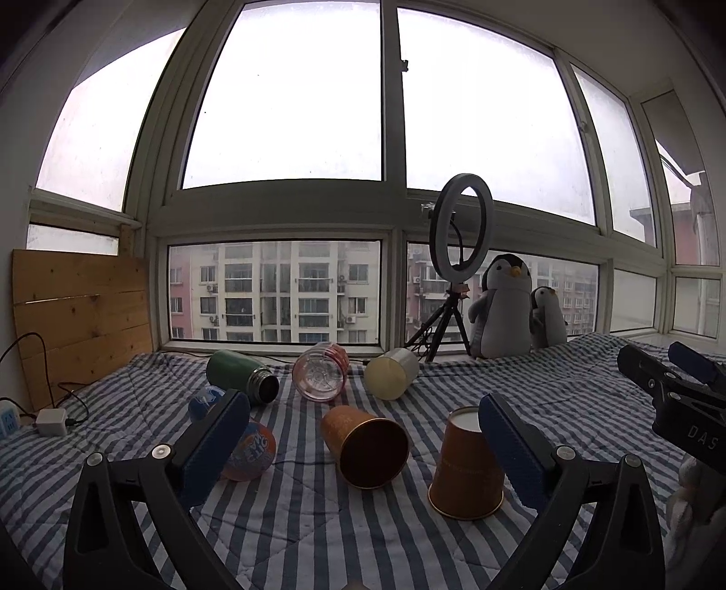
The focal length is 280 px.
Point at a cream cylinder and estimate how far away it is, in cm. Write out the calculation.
Pixel: (389, 373)
Edges: (373, 359), (408, 386)
Size in the image = sqrt((408 - 373)^2 + (386 - 359)^2) = 44 px
Actual size: about 7.0 cm
Distance = focal length * actual size / size in the image = 280 * 7.0 / 44 = 44.5 cm
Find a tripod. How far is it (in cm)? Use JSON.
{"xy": [457, 292], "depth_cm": 65.3}
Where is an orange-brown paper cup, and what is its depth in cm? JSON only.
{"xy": [369, 447], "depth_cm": 25.9}
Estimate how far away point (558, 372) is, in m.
0.511
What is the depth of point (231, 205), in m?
0.637
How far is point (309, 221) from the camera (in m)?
0.663
